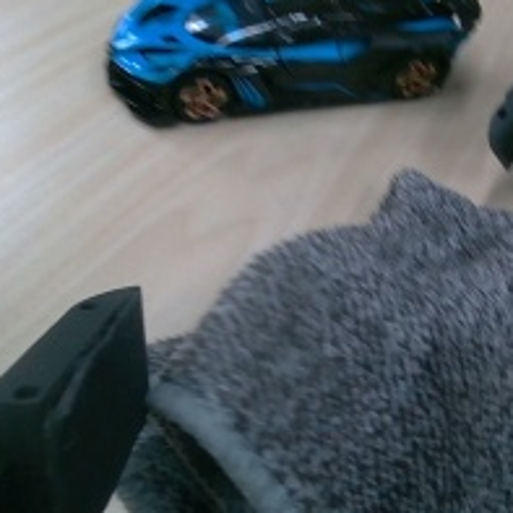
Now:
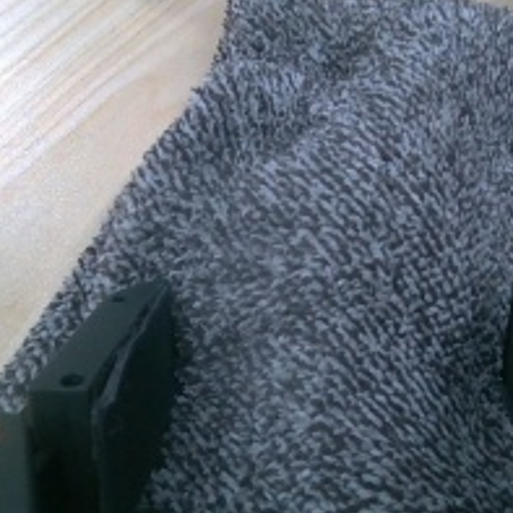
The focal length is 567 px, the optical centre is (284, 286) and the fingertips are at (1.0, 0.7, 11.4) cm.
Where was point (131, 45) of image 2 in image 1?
[167, 182]
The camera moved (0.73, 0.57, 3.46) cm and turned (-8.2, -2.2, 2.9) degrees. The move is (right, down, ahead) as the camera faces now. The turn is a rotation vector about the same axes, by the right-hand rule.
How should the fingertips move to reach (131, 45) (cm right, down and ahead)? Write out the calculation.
Match in image 1: (167, 182)
Lens distortion: small
Corrected for the turn = (167, 182) rotated by (8.2, 2.2, -2.9) degrees = (178, 102)
Disparity in y = 102 − 45 = 57 px
Pixels from centre = 102 − 286 = -184 px
Depth = (focal length × move down − pixels from centre × move ahead) ÷ disparity = (567 × 0.57 − (-184) × 3.46) ÷ 57 = (323.19 − (-636.64)) ÷ 57 = 959.83 ÷ 57 = 16.8 cm
Right of the camera = (x − centre x) × depth ÷ focal length = (131 − 284) × 16.8 ÷ 567 = -4.5 cm
Down from the camera = (y − centre y) × depth ÷ focal length = (45 − 286) × 16.8 ÷ 567 = -7.1 cm
Offset = (right, down, depth) − fingertips = (-4.5, -7.1, 16.8) − (1.0, 0.7, 11.4) = (-5.5, -7.8, 5.4) cm
Would closing now pinch that exact spot? no
